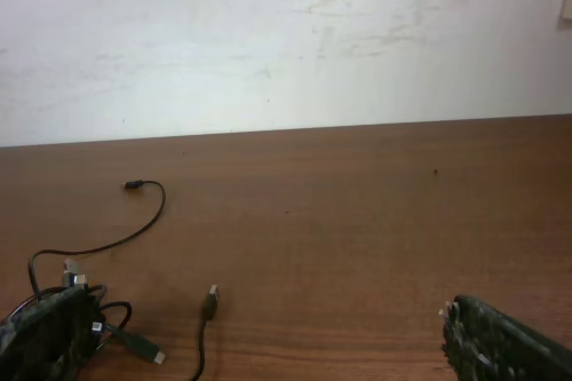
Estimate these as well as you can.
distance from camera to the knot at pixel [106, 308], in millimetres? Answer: 333 millimetres
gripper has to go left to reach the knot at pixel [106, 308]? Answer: Yes
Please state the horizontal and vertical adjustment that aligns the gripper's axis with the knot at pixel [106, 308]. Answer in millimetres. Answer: Left 150 millimetres; down 177 millimetres
